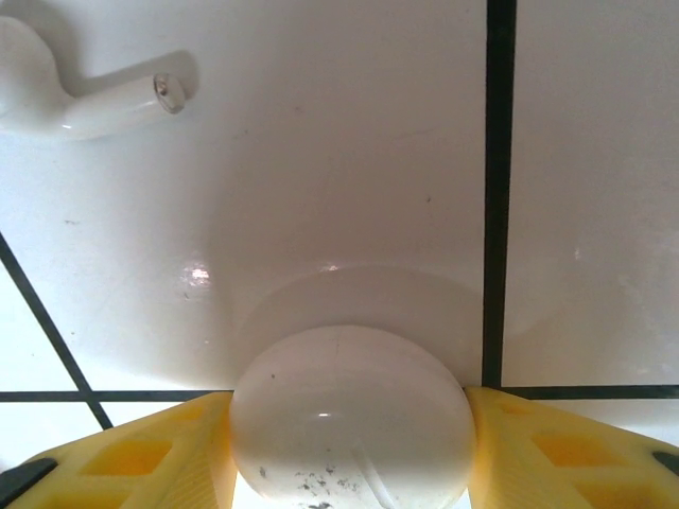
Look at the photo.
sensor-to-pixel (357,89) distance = 6.4cm
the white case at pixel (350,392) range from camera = 7.5cm
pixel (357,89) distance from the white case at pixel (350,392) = 5.1cm
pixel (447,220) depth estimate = 7.2cm
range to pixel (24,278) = 9.1cm
